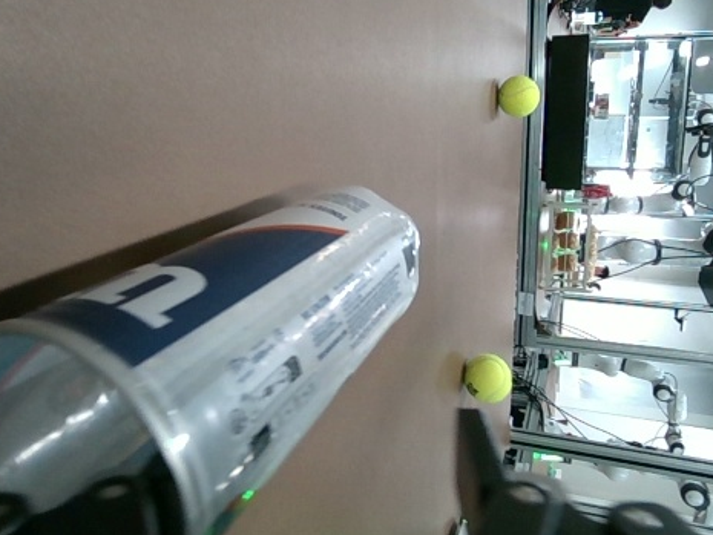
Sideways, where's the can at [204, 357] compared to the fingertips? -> 3.0 centimeters left.
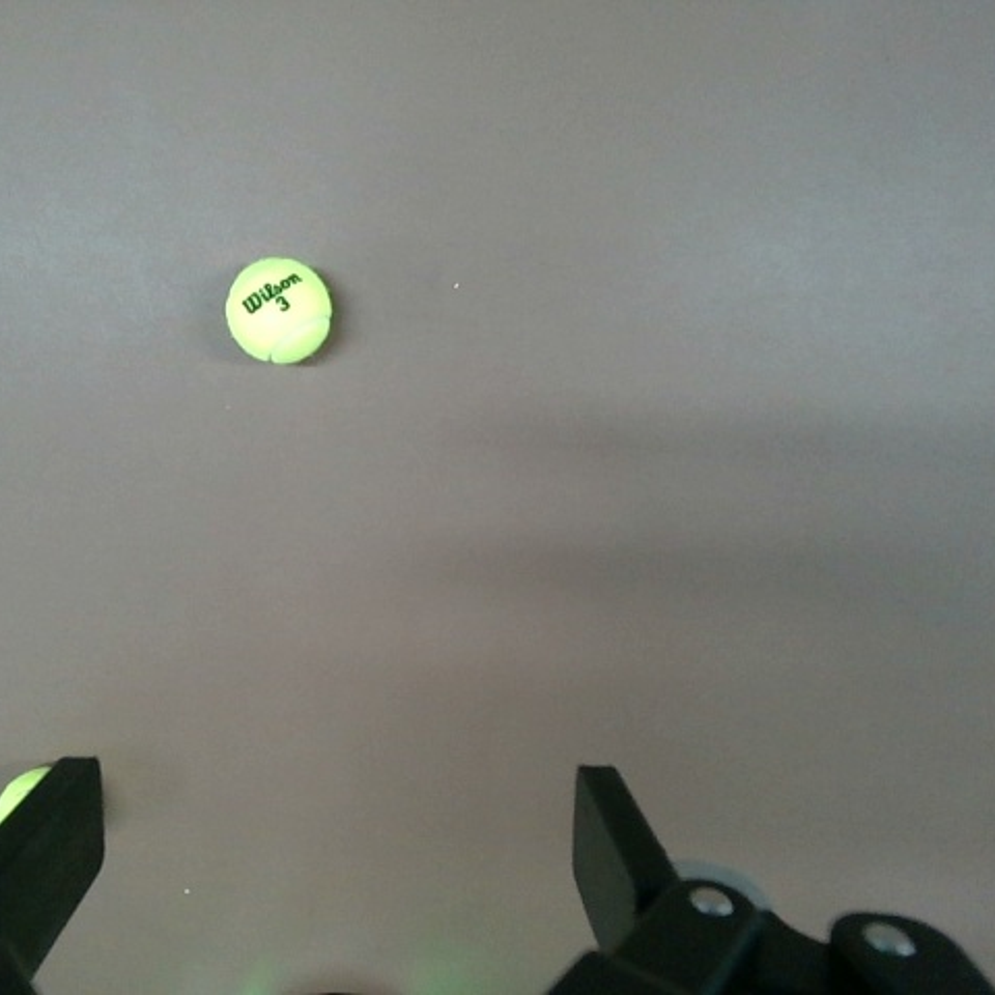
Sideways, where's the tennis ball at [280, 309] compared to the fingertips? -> 5.9 centimeters left.
